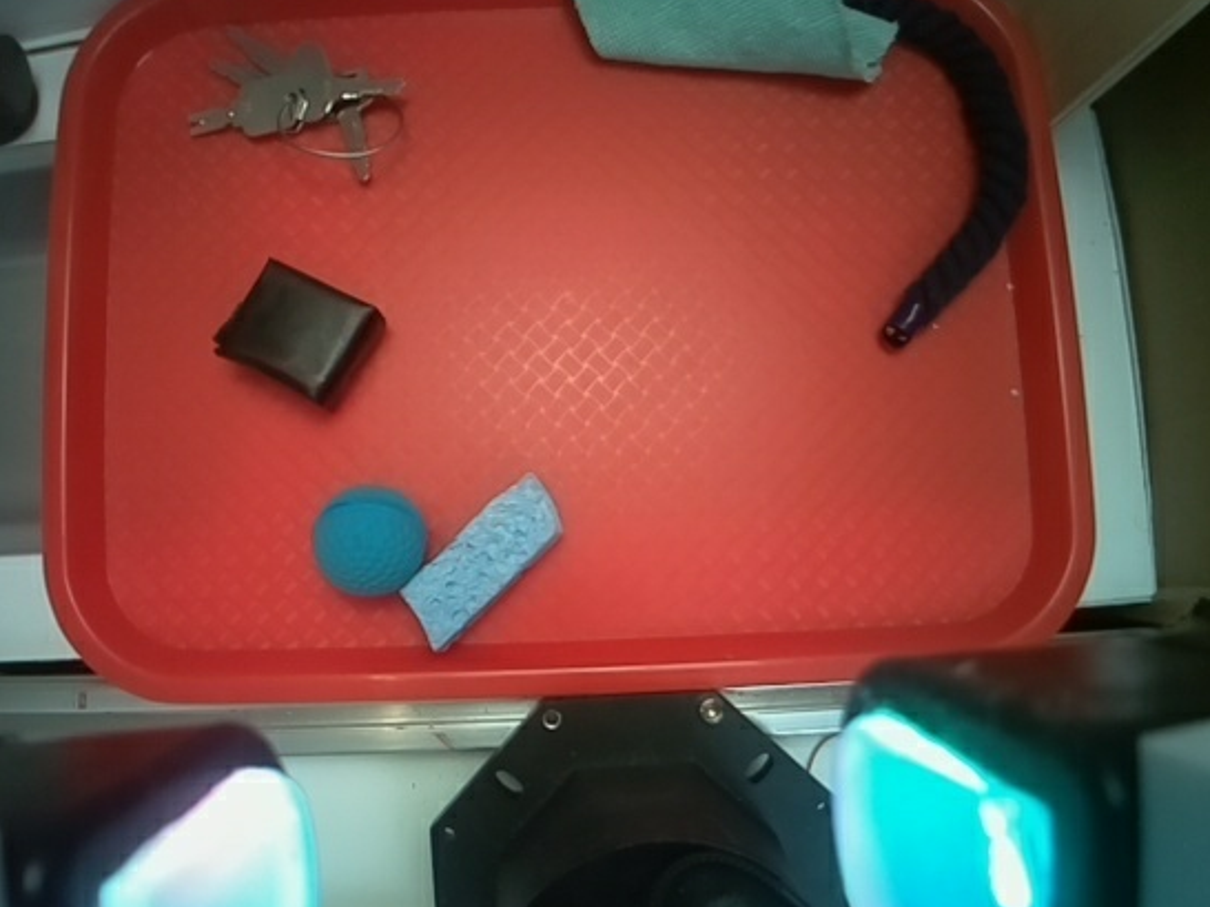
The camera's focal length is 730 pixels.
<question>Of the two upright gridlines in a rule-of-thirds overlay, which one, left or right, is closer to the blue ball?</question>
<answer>Left</answer>
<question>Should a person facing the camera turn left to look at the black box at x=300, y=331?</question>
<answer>No</answer>
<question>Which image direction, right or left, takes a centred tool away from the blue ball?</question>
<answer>Right</answer>
